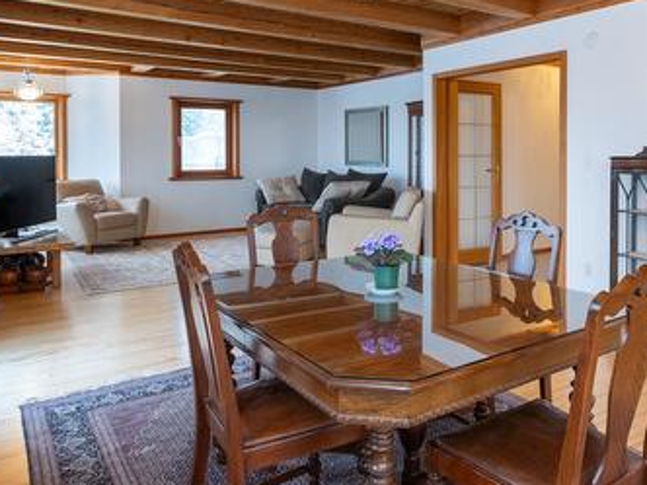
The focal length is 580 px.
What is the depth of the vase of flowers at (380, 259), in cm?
207.2
